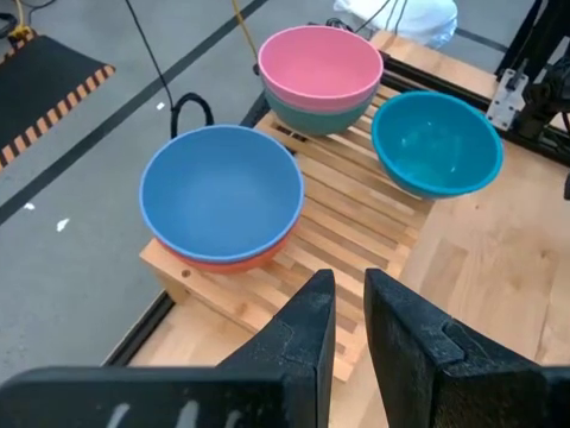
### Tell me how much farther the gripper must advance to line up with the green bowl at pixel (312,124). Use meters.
0.373 meters.

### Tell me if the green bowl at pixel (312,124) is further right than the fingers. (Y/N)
N.

